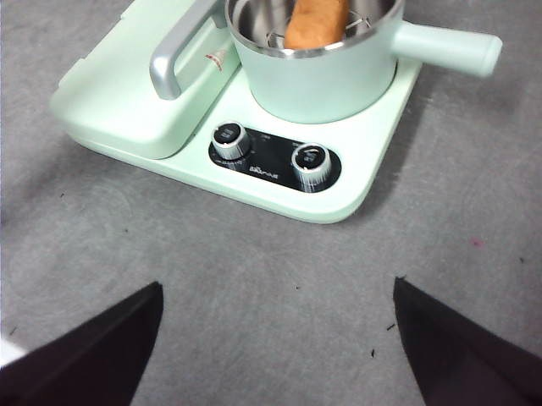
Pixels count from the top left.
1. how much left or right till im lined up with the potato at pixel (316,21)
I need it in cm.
right 3.2
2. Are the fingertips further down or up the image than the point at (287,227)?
down
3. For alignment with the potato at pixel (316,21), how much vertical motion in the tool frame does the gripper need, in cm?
up 9.7
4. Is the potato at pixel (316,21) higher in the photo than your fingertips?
yes
